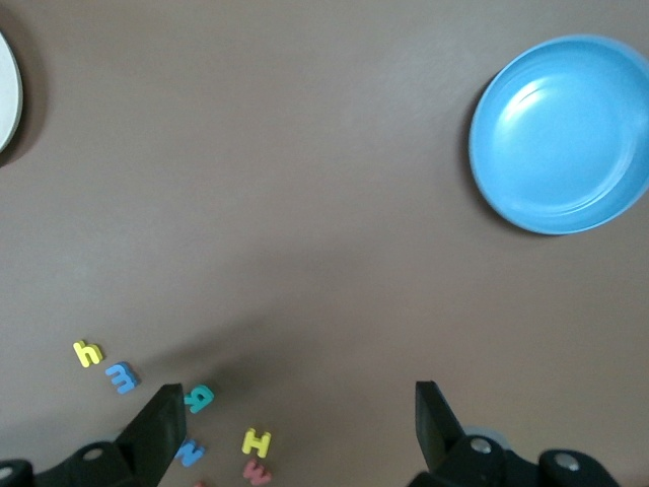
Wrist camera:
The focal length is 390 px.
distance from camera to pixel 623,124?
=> 41.1 cm
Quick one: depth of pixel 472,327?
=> 46.2 cm
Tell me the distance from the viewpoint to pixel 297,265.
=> 46.0 cm
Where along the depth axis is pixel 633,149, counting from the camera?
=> 41.2 cm
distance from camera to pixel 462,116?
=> 42.4 cm
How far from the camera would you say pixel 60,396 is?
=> 50.0 cm
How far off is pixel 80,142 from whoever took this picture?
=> 44.7 cm
